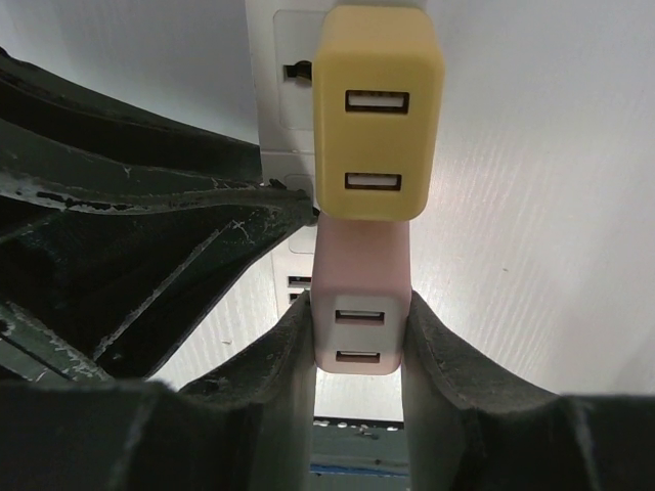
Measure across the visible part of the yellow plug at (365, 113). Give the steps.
Physical span: about 2.5 cm
Endpoints: (314, 113), (438, 113)
Span in pixels = 438 - 314 = 124 px
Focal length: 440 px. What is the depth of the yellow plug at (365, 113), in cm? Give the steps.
Distance = focal length * physical span / span in pixels = 440 * 2.5 / 124 = 8.9 cm
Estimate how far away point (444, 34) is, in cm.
14.7
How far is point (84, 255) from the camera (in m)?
0.103
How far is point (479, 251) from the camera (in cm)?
20.5
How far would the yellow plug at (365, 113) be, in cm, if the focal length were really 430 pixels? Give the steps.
Distance = focal length * physical span / span in pixels = 430 * 2.5 / 124 = 8.7 cm
